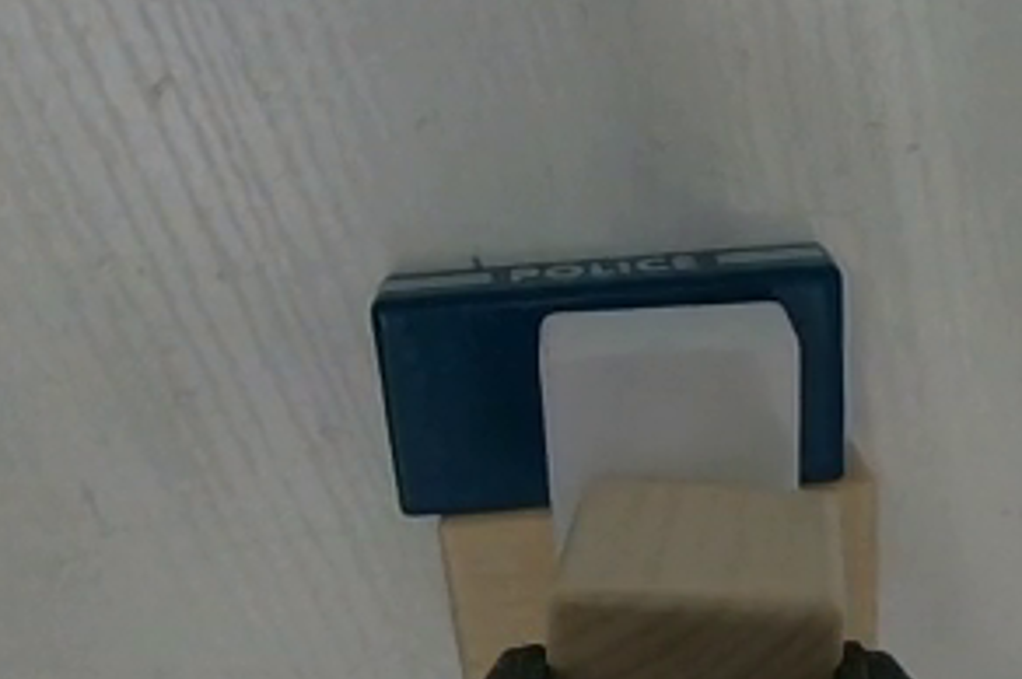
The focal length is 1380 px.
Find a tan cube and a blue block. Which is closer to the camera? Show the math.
Tan cube: at (698, 589), depth: about 13.5 cm
Blue block: at (456, 334), depth: about 17.0 cm
Compare the depths: 13.5 < 17.0
Closer to the camera: tan cube
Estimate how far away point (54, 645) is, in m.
0.20
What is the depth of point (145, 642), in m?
0.20
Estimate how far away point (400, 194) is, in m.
0.18
